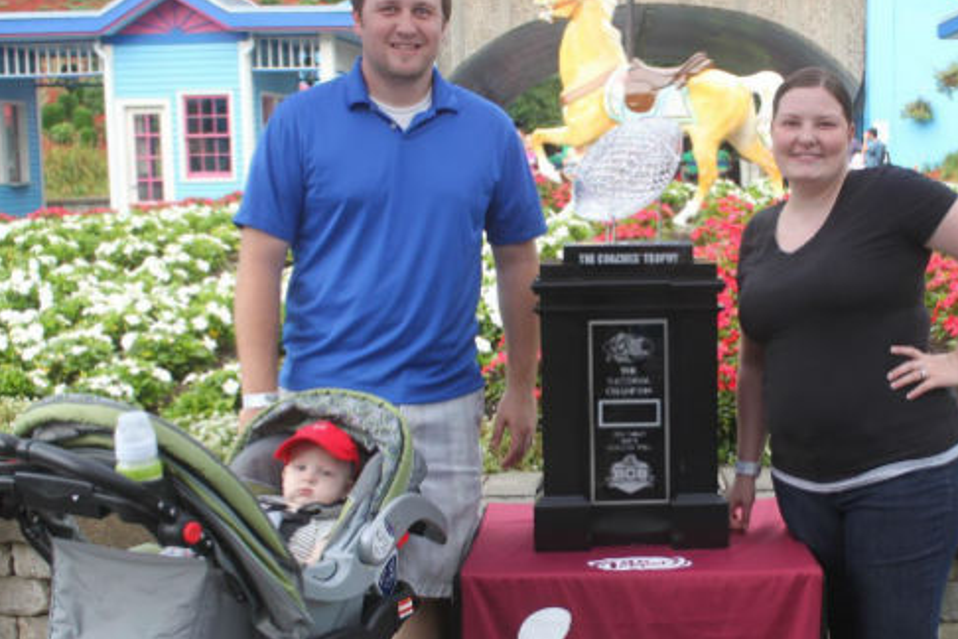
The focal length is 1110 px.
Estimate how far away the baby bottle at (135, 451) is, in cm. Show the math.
Endpoints: (134, 410), (141, 482)
Actual span ≈ 10.2 cm
Apparent span = √((141 − 134)² + (482 − 410)²) = 72 px
Distance from the camera = focal length × actual span / apparent span = 1110 × 10.2 / 72 = 157.2 cm
